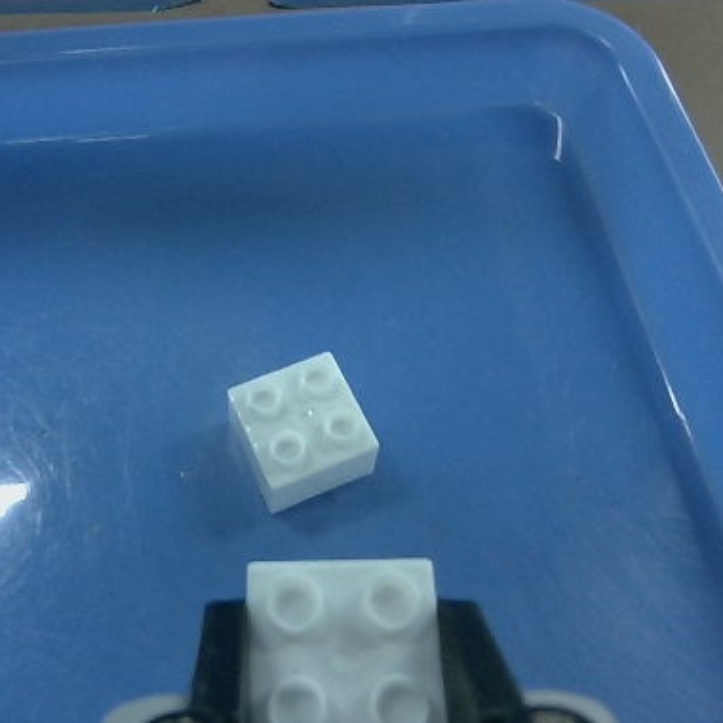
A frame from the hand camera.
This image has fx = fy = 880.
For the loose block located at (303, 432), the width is thirty-three millimetres.
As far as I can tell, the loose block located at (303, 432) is two hundred thirty-seven millimetres from the camera.
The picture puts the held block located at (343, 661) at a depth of one hundred forty millimetres.
